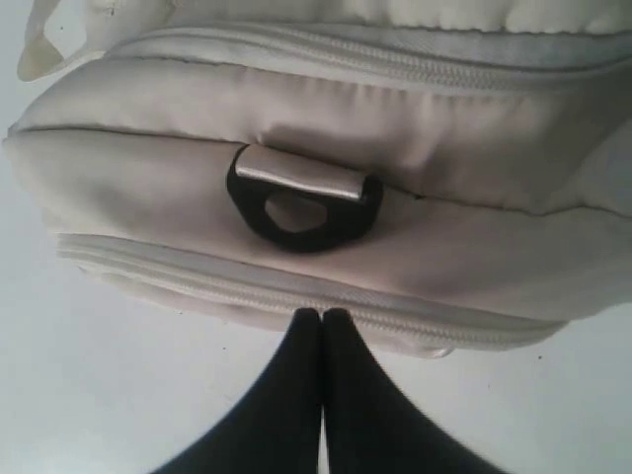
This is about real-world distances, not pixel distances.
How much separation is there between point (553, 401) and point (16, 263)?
40.4cm

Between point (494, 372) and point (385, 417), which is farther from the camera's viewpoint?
point (494, 372)

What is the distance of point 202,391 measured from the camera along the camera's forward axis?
356mm

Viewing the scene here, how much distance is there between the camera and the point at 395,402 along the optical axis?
0.078 meters

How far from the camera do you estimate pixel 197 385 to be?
357 millimetres

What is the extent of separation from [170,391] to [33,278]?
14.8 cm

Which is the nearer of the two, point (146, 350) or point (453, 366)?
point (453, 366)

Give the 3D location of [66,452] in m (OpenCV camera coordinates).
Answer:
(-0.198, 0.190, 0.393)

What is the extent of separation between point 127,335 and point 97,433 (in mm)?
84

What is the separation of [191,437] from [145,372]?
59 mm

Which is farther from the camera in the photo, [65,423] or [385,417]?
[65,423]

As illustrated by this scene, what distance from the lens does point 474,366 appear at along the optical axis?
0.297m

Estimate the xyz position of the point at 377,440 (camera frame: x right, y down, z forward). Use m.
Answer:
(0.008, 0.030, 0.066)

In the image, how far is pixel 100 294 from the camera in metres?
0.378

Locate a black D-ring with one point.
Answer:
[302,202]

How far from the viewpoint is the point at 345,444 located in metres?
0.065

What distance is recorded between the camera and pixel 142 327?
1.209ft

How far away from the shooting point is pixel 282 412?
74 mm
